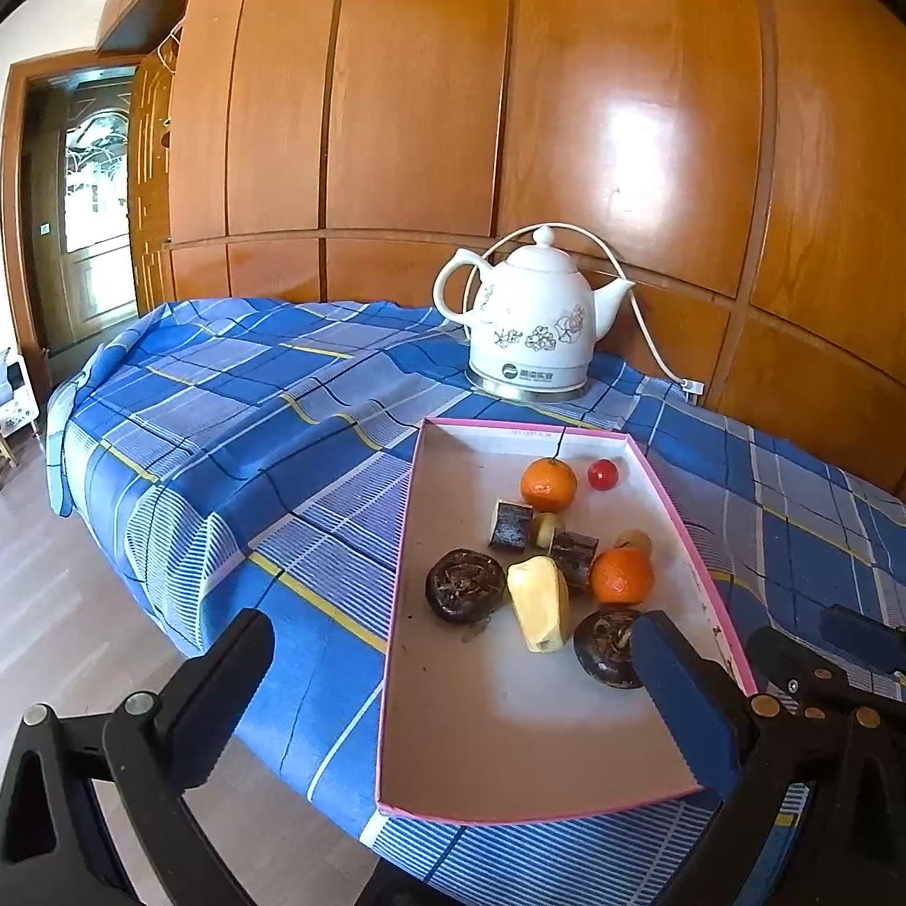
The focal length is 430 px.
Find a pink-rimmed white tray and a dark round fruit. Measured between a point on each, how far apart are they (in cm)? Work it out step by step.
Pink-rimmed white tray: pixel (495, 731), depth ~ 17.9 cm
Dark round fruit: pixel (463, 589), depth ~ 22.2 cm
Difference across the image ~ 6.3 cm
Depth difference = 22.2 - 17.9 = 4.3 cm
Straight-line distance = sqrt(difference across the image**2 + depth difference**2) = sqrt(6.3**2 + 4.3**2) = 7.6 cm
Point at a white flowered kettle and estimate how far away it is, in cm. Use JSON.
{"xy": [537, 319], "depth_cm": 41.9}
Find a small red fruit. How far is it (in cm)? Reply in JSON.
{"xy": [603, 476], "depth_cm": 32.6}
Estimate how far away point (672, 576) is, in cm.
25.9
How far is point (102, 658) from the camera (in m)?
0.666
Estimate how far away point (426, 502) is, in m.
0.308
